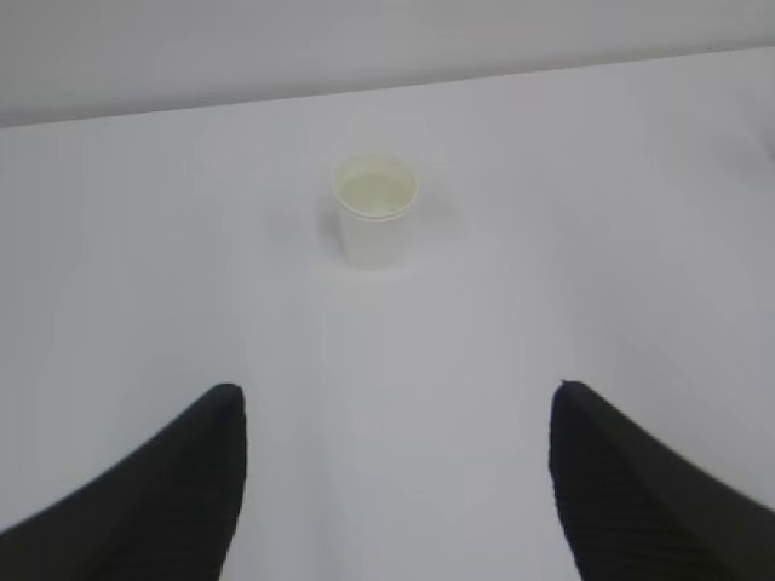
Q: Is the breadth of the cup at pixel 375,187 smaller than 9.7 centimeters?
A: Yes.
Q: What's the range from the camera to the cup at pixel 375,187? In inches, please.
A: About 20.1 inches.
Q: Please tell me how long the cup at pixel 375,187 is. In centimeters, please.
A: About 9.8 centimeters.
